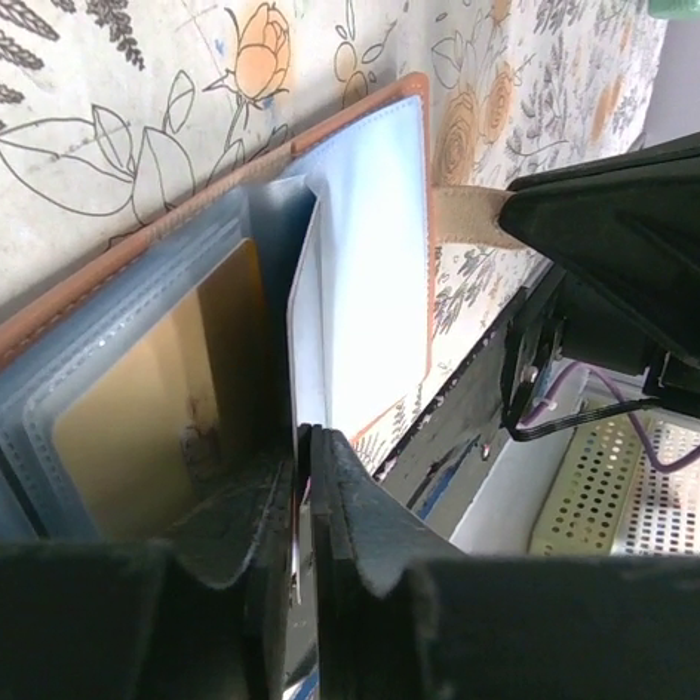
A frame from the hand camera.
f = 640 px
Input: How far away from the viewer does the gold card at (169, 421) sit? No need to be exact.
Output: about 111 mm
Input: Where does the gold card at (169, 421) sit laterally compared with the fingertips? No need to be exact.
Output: 23 mm left
